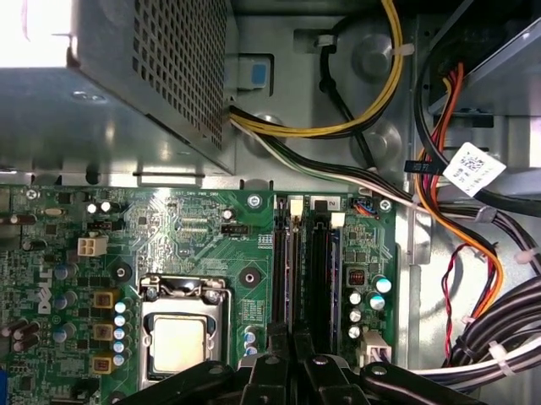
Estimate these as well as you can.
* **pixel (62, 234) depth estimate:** 8 in
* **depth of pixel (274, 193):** 7 in
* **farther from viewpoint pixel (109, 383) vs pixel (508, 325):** pixel (109, 383)
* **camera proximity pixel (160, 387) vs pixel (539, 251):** pixel (160, 387)
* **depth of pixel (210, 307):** 7 in
